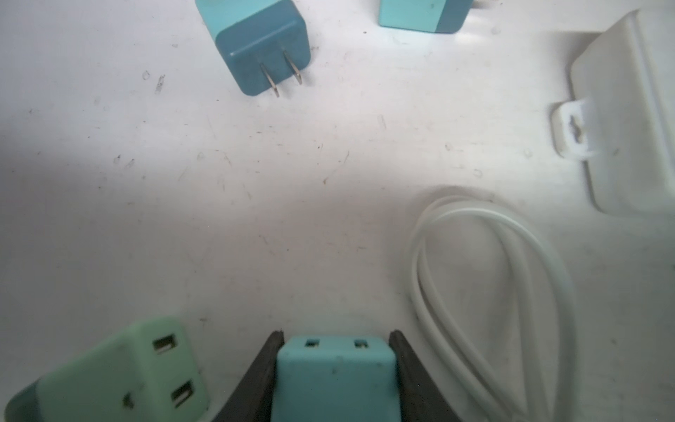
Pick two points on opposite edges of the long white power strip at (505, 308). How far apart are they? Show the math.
Physical size ≈ 6.7 cm
Endpoints: (419, 317), (574, 302)
Size in pixels = √((574 − 419)² + (317 − 302)²) = 156 px
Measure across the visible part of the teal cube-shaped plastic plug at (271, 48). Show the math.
Physical size ≈ 4.3 cm
Endpoints: (217, 48), (309, 48)
Size in pixels = 309 − 217 = 92 px
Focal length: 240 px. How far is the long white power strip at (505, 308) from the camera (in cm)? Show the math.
Depth = focal length × physical size / size in pixels = 240 × 6.7 / 156 = 10.3 cm
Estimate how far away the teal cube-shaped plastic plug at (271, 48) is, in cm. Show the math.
Depth = focal length × physical size / size in pixels = 240 × 4.3 / 92 = 11.2 cm
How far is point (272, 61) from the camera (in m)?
0.12
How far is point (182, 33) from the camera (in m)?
0.14
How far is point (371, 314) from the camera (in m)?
0.10
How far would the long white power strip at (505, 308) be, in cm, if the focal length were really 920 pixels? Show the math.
Depth = focal length × physical size / size in pixels = 920 × 6.7 / 156 = 39.5 cm
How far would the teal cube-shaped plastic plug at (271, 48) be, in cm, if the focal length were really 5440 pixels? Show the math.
Depth = focal length × physical size / size in pixels = 5440 × 4.3 / 92 = 254.3 cm
